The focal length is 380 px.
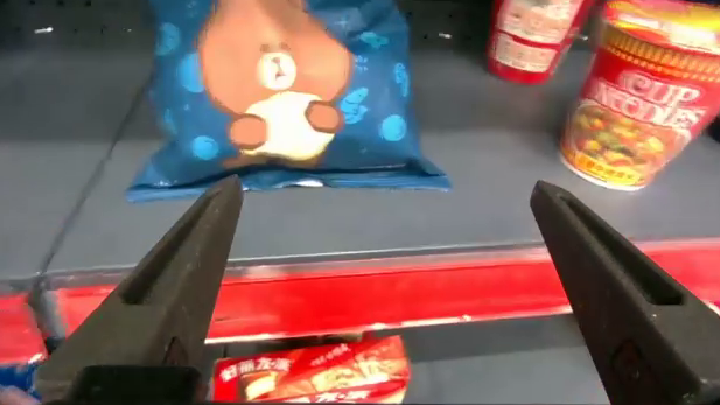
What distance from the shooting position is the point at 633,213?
267mm

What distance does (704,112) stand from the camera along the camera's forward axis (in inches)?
9.04

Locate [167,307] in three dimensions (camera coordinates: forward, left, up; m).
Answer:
(0.073, 0.037, -0.020)

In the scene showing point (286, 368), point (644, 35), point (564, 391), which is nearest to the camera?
point (644, 35)

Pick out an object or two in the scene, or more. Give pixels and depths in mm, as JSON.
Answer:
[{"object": "bear-print bag", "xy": [282, 91], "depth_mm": 232}, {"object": "red pack", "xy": [312, 371], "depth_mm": 490}]

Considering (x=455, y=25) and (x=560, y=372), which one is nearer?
(x=455, y=25)

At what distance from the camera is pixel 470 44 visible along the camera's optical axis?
458 millimetres

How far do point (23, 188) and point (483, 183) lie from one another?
312mm

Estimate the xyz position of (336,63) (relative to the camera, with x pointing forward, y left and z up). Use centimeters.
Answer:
(23.4, 1.5, 8.6)

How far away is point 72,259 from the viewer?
21.3 cm

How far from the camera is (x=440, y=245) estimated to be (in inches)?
9.25

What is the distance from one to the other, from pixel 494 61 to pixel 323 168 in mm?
253

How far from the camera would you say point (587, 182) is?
28.7 centimetres

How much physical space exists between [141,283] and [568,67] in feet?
1.588

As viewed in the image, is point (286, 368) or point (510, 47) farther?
point (286, 368)

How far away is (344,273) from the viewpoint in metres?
0.227

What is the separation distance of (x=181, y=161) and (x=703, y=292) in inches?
14.93

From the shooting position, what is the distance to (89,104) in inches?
12.35
